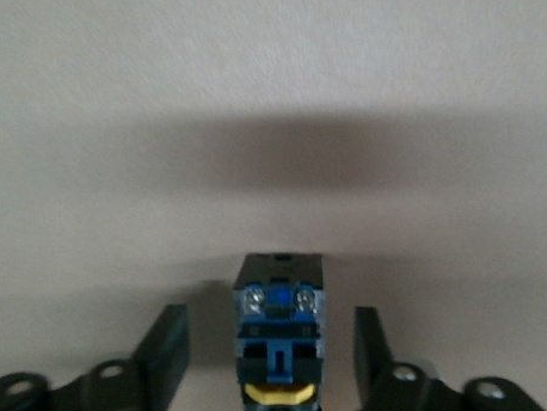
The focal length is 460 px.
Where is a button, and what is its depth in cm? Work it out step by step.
Location: (280, 333)
Edge pixels: (235, 350), (324, 350)
Size in the image = 324 - 235 = 89 px
True size: about 2.8 cm
Distance from the camera = focal length * true size / size in the image = 460 * 2.8 / 89 = 14.5 cm
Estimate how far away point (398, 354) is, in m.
0.18
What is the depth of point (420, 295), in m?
0.18
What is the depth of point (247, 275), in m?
0.16
